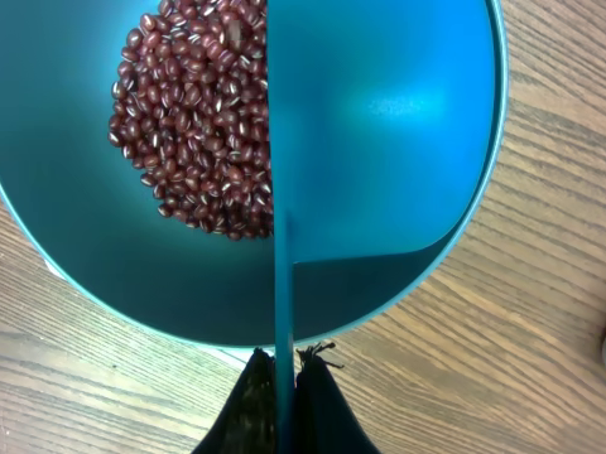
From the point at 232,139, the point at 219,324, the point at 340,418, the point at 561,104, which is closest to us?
the point at 340,418

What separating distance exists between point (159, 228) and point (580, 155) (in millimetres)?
229

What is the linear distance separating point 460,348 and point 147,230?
0.669 feet

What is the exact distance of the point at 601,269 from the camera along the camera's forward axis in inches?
9.77

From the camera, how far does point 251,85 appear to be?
0.17m

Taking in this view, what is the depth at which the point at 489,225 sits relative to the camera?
0.24m

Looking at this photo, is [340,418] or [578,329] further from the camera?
[578,329]

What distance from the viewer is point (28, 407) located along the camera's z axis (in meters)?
0.28

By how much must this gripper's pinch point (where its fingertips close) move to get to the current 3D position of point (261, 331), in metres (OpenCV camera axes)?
(-0.014, 0.004, 0.056)

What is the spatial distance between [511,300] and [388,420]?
0.11 meters

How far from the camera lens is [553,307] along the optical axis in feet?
0.84

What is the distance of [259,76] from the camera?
17.0 centimetres

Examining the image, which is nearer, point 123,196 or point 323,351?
point 123,196

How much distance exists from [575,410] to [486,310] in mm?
100

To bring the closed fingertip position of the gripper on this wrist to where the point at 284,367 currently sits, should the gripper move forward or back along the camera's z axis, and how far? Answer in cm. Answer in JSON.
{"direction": "back", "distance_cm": 1.8}

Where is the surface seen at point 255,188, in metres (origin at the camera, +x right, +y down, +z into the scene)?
(-0.021, -0.017, 0.182)

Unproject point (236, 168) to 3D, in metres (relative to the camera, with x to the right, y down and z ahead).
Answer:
(-0.029, -0.026, 0.179)

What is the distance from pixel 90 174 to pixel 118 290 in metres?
0.05

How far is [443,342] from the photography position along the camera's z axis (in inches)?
10.31

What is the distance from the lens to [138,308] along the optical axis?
14.9cm

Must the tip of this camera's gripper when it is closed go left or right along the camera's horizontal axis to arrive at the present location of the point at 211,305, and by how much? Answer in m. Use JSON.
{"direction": "left", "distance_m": 0.035}

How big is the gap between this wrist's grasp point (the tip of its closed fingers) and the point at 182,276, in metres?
0.09

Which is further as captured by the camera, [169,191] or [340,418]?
[169,191]

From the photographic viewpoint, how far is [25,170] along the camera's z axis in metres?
0.14

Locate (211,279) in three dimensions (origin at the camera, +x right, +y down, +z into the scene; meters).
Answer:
(-0.039, 0.022, 0.176)

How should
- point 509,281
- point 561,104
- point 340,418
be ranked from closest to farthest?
point 340,418 → point 561,104 → point 509,281
